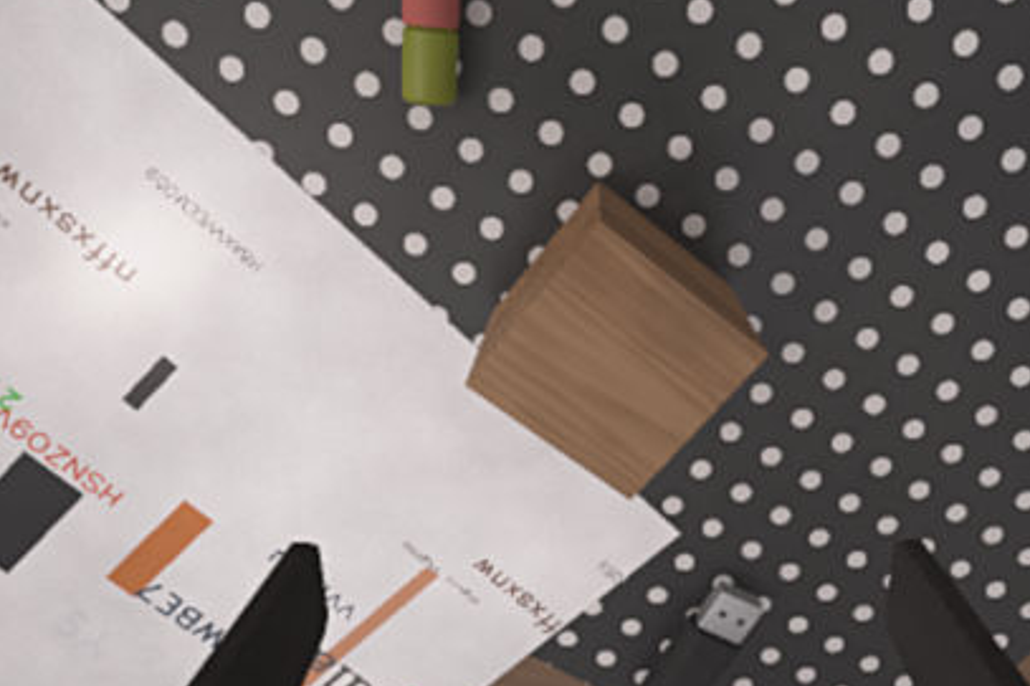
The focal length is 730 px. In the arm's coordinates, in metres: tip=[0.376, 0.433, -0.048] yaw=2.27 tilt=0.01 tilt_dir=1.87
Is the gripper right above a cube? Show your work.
Cube: pixel (616, 345)
Spot straight below the gripper: (603, 392)
Gap right in the picture ≈ 0.002 m
Gap up in the picture ≈ 0.009 m
Picture right, in the arm's axes = (cos(yaw), sin(yaw)) = (cos(2.27), sin(2.27)) = (-0.644, 0.765)
Picture up, in the arm's axes = (-sin(yaw), cos(yaw)) = (-0.765, -0.644)
Move = gap right × picture right + gap up × picture up = 0.002 × (-0.644, 0.765) + 0.009 × (-0.765, -0.644) = (-0.008, -0.004) m
Goal = tip + move = (0.376, 0.433) + (-0.008, -0.004) = (0.368, 0.429) m
Length of the move = √((-0.008)² + (-0.004)²) = 0.009 m
Lined up (within 0.02 m)? 0.009 < 0.02, so yes
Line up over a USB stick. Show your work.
USB stick: pixel (697, 656)
Spot straight below the gripper: (603, 392)
Gap right in the picture ≈ 0.023 m
Gap up in the picture ≈ -0.087 m
Picture right, in the arm's axes = (cos(yaw), sin(yaw)) = (cos(2.27), sin(2.27)) = (-0.644, 0.765)
Picture up, in the arm's axes = (-sin(yaw), cos(yaw)) = (-0.765, -0.644)
Move = gap right × picture right + gap up × picture up = 0.023 × (-0.644, 0.765) + (-0.087) × (-0.765, -0.644) = (0.052, 0.074) m
Goal = tip + move = (0.376, 0.433) + (0.052, 0.074) = (0.428, 0.507) m
Length of the move = √(0.052² + 0.074²) = 0.090 m
Already lined up (within 0.02 m)? 0.090 ≥ 0.02, so no
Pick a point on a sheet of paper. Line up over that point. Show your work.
Sheet of paper: pixel (117, 380)
Spot straight below the gripper: (603, 392)
Gap right in the picture ≈ -0.112 m
Gap up in the picture ≈ -0.015 m
Picture right, in the arm's axes = (cos(yaw), sin(yaw)) = (cos(2.27), sin(2.27)) = (-0.644, 0.765)
Picture up, in the arm's axes = (-sin(yaw), cos(yaw)) = (-0.765, -0.644)
Move = gap right × picture right + gap up × picture up = -0.112 × (-0.644, 0.765) + (-0.015) × (-0.765, -0.644) = (0.084, -0.076) m
Goal = tip + move = (0.376, 0.433) + (0.084, -0.076) = (0.460, 0.357) m
Length of the move = √(0.084² + (-0.076)²) = 0.113 m
Already lined up (within 0.02 m)? 0.113 ≥ 0.02, so no
